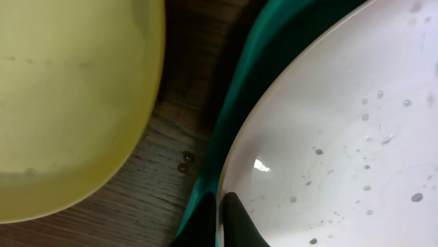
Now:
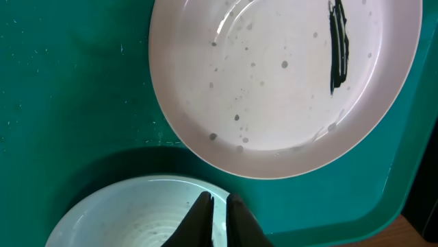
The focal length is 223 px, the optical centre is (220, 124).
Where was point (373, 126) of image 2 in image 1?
out of view
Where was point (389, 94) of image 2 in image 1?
out of view
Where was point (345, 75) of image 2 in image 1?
out of view
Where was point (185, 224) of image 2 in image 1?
on the gripper
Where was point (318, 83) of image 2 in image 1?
out of view
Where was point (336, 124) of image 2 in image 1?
out of view
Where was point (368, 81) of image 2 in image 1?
out of view
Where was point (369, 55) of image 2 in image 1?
out of view
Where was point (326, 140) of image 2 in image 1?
out of view
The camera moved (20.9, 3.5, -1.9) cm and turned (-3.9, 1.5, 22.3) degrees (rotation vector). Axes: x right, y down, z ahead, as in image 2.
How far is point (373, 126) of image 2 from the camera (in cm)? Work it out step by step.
Same point in image 1: out of view, so can't triangulate
Depth: about 17.8 cm
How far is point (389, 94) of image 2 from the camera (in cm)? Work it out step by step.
Same point in image 1: out of view, so can't triangulate
Depth: about 17.2 cm
